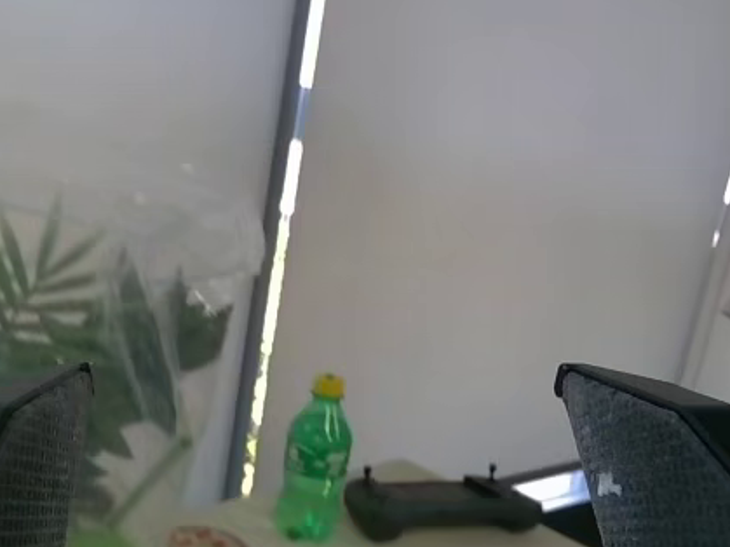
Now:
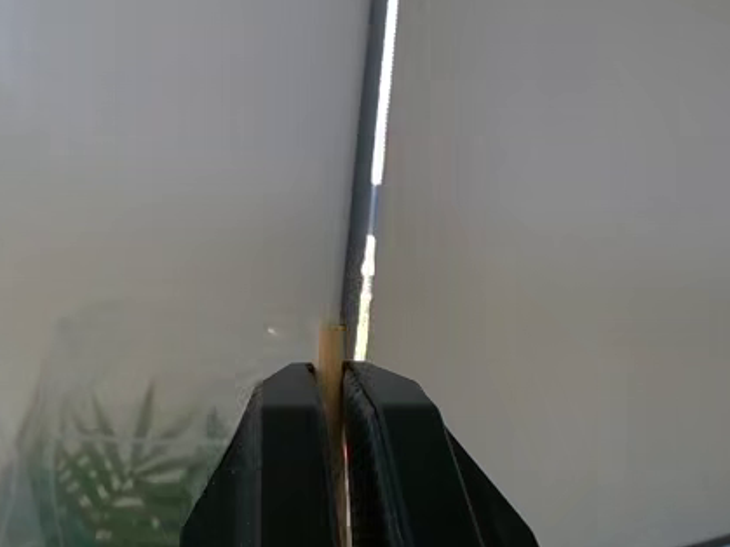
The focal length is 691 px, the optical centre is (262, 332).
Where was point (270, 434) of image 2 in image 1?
on the gripper
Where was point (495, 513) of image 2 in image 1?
on the gripper
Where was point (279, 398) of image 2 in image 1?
on the gripper
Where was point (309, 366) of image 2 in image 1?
on the gripper
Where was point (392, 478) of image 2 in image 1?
on the gripper
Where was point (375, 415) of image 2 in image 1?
on the gripper
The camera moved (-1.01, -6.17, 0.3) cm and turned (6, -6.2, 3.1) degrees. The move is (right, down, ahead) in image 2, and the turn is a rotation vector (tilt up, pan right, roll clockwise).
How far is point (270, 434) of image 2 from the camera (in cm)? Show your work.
Match in image 1: it moves with the camera, so can't triangulate
Estimated depth ≈ 7.3 cm
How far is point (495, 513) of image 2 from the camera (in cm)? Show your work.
Match in image 1: it moves with the camera, so can't triangulate
Estimated depth ≈ 6.8 cm
